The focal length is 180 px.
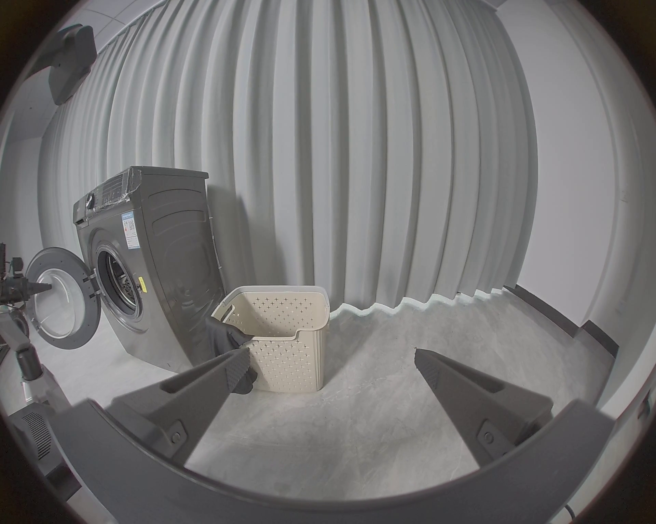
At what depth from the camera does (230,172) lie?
81.2 cm

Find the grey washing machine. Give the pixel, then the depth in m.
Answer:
(171, 238), 0.486 m

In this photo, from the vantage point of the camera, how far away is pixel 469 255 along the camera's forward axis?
1007mm

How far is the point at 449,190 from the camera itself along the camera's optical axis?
0.825 meters

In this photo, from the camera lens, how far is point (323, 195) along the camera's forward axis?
85.4 centimetres

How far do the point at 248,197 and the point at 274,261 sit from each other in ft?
1.270

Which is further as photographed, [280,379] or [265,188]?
[265,188]

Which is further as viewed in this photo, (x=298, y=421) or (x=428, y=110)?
(x=428, y=110)

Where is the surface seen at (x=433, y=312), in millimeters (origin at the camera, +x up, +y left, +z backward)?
(-339, -689, -1050)

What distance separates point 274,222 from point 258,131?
49.1 centimetres

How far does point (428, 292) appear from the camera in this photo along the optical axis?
42.24 inches

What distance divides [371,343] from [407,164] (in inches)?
36.74

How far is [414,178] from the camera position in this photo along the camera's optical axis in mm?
812

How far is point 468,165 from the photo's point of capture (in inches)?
30.24

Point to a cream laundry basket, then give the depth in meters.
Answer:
[300,304], 0.713 meters

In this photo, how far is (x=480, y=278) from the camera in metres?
1.078

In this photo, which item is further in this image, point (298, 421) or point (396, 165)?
point (396, 165)

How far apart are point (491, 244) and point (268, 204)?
4.770 feet

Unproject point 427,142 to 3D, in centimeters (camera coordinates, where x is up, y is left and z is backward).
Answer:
(63.9, -52.9, -76.7)

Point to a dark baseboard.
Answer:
(560, 318)
